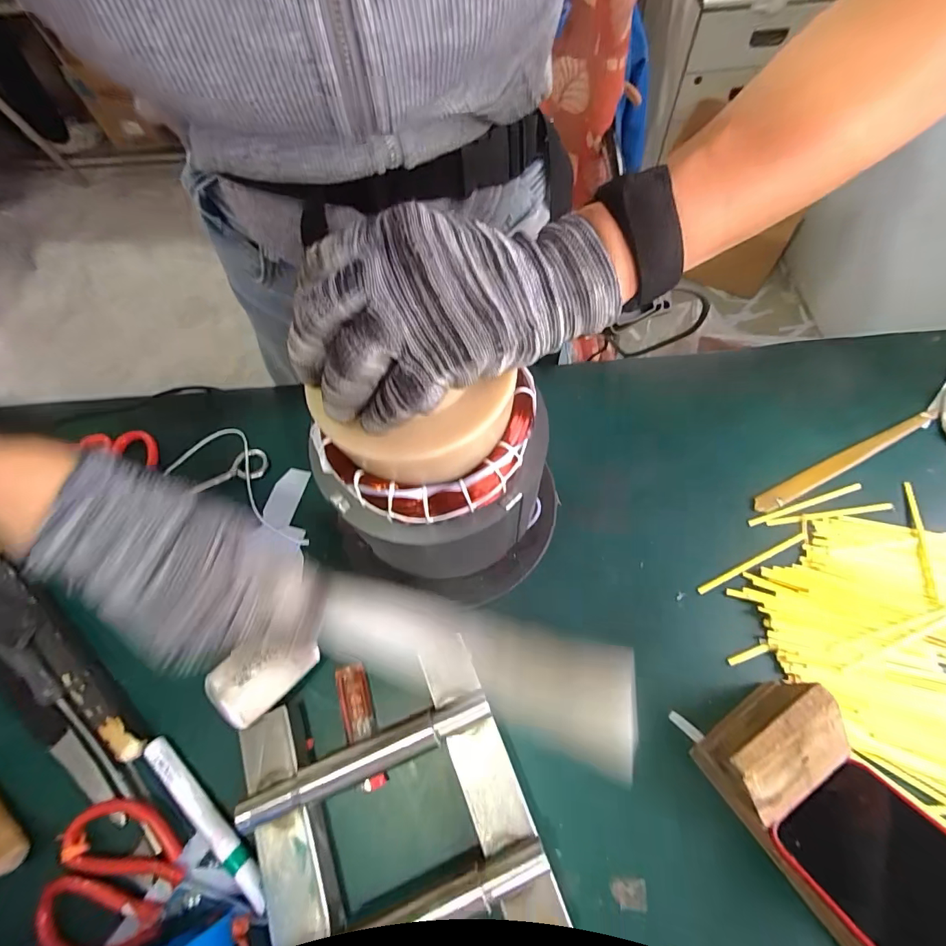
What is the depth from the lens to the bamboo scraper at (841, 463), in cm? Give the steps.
Edges: (754, 511), (929, 415)
Real size across the line of sight ≈ 18.5 cm
Size in the image = √((929 - 754)² + (511 - 415)²) = 200 px
Focal length ≈ 450 px
Distance = focal length · real size / size in the image = 450 · 18.5 / 200 = 41.6 cm
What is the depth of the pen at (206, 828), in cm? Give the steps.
Edges: (149, 741), (264, 899)
Real size across the line of sight ≈ 13.8 cm
Size in the image = √((264 - 149)² + (899 - 741)²) = 195 px
Distance = focal length · real size / size in the image = 450 · 13.8 / 195 = 31.8 cm
